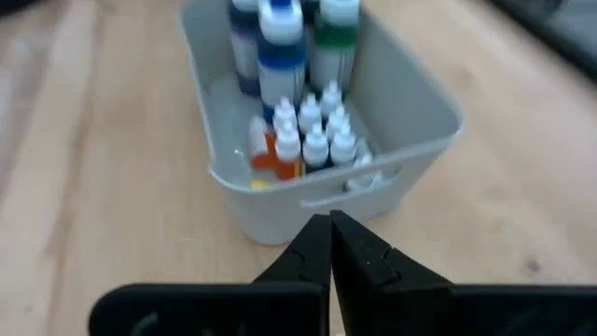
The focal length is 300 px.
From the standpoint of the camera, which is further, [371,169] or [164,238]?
[164,238]

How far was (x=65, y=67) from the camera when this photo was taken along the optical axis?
30.2cm

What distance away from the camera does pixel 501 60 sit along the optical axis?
331mm

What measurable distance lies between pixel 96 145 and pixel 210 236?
132mm

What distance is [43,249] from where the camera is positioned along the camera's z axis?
0.19 meters

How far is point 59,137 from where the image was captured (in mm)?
248

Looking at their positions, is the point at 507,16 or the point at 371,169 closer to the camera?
the point at 371,169

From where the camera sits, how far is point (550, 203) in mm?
220

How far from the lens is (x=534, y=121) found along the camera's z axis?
27.2cm

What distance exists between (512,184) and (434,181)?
61 millimetres

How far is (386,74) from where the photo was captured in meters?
0.22

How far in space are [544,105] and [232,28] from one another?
29.4cm

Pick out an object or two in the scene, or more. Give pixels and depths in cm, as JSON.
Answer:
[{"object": "bottles", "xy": [279, 51], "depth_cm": 20.6}, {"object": "bin", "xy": [421, 126], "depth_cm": 19.4}]

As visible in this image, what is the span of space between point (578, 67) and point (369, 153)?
0.903ft

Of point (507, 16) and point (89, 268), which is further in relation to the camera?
point (507, 16)

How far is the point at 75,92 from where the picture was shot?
0.28 metres

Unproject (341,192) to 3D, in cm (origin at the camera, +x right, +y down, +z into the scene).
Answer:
(2.3, 1.3, 16.8)

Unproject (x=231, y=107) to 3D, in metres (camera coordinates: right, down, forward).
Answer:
(-0.061, -0.056, 0.273)
